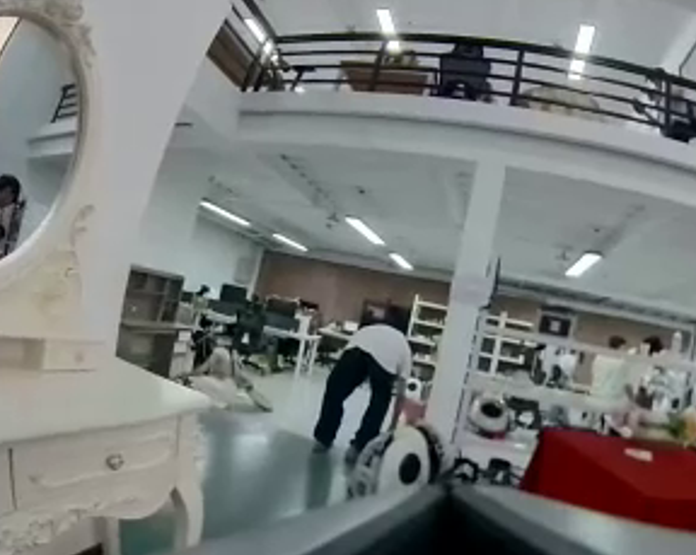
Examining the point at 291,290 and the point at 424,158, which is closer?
the point at 424,158

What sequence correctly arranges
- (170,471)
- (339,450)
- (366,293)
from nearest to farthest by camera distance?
(170,471) < (339,450) < (366,293)

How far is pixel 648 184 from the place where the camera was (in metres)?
2.037

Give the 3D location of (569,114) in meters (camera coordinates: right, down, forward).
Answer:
(1.703, -1.362, 2.447)

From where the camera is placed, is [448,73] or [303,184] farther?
[303,184]

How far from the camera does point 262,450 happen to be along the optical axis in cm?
244.6

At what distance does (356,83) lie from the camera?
10.444ft

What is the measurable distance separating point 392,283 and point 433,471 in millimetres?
3681

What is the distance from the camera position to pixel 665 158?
194.2 centimetres

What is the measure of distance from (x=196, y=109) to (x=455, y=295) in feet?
8.307

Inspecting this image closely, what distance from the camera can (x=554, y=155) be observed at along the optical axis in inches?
91.26

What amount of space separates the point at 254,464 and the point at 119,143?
1.957m

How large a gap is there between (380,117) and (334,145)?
1.463ft

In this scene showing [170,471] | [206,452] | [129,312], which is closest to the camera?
[170,471]

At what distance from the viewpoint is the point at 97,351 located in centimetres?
89.1

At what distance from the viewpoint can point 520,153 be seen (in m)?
2.415

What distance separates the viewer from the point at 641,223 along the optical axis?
2825 millimetres

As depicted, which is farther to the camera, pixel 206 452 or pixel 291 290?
pixel 291 290

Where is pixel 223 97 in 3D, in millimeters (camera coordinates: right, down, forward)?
(-1132, -1571, 3100)

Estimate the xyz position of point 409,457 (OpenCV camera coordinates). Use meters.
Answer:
(0.309, 0.991, 1.837)

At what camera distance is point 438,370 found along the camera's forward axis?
240.0 centimetres

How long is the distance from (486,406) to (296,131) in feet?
9.143

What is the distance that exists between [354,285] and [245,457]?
372.4cm
